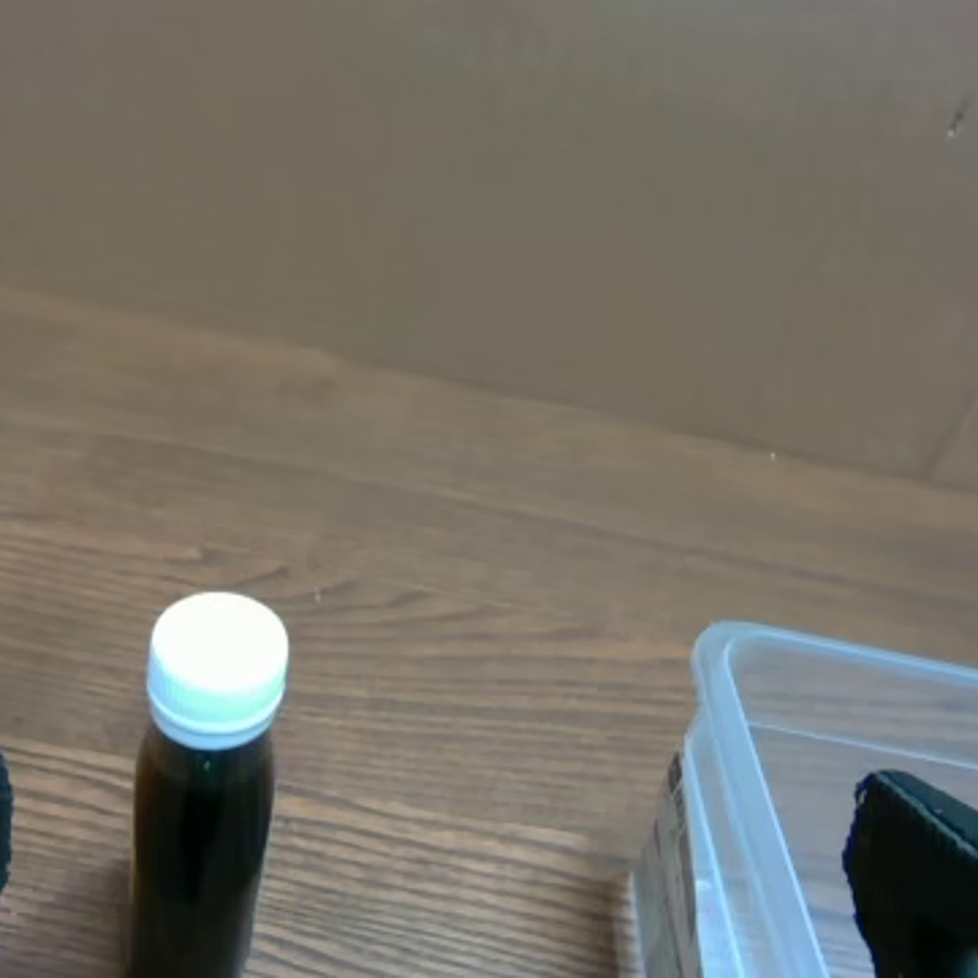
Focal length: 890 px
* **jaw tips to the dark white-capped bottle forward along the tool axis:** 76 mm
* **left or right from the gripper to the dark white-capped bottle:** Left
